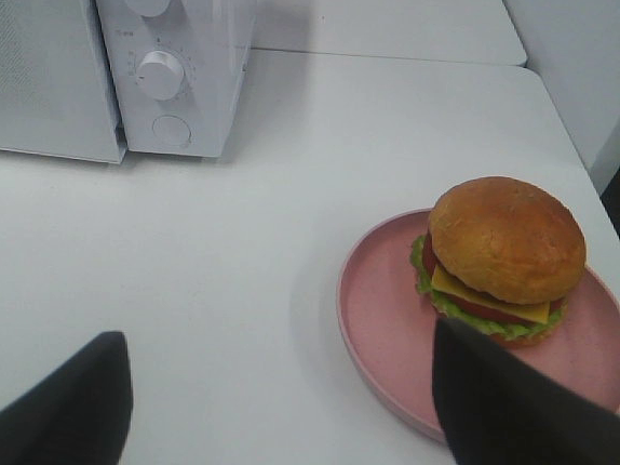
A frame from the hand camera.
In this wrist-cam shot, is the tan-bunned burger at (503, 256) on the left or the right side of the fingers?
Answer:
Right.
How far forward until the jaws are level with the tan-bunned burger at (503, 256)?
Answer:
22.5 cm.
